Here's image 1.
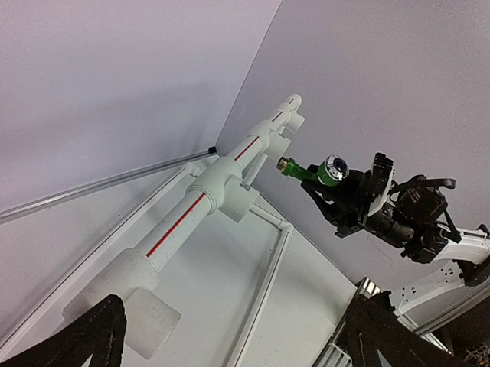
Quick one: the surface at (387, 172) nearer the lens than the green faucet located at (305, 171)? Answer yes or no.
yes
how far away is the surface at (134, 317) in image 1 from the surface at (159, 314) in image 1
Between the surface at (159, 314) in image 1 and the surface at (134, 317) in image 1, the distance is 0.015 meters.
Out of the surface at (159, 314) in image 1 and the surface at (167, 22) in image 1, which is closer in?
In the depth comparison of the surface at (159, 314) in image 1 and the surface at (167, 22) in image 1, the closer one is the surface at (159, 314) in image 1.
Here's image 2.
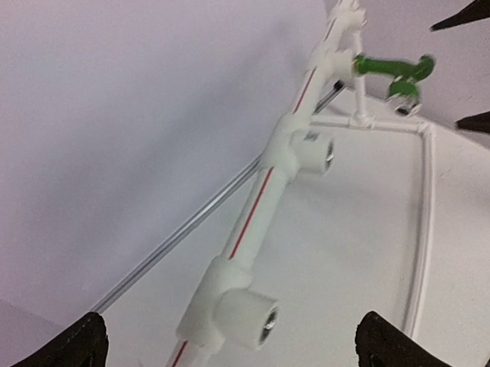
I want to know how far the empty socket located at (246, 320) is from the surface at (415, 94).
The distance from the empty socket located at (246, 320) to the surface at (415, 94) is 0.271 meters.
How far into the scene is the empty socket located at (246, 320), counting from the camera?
Relative to the camera, the empty socket located at (246, 320) sits at a depth of 0.168 meters.
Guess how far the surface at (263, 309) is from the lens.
The distance from the camera to the surface at (263, 309) comes out to 0.172 meters.
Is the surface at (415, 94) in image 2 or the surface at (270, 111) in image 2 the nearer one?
Checking the surface at (415, 94) in image 2 against the surface at (270, 111) in image 2, the one with less depth is the surface at (415, 94) in image 2.
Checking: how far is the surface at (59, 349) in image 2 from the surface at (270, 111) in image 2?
A string stretched from the surface at (59, 349) in image 2 to the surface at (270, 111) in image 2 would measure 0.769 meters.
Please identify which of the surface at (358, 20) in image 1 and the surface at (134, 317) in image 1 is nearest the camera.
Between the surface at (358, 20) in image 1 and the surface at (134, 317) in image 1, the one closer to the camera is the surface at (134, 317) in image 1.
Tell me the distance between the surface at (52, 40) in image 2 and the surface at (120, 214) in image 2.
The surface at (52, 40) in image 2 and the surface at (120, 214) in image 2 sit about 0.400 meters from each other.
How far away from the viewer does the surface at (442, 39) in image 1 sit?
The surface at (442, 39) in image 1 is at a depth of 0.442 meters.
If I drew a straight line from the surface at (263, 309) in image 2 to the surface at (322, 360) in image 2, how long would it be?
The estimated distance from the surface at (322, 360) in image 2 to the surface at (263, 309) in image 2 is 0.394 meters.
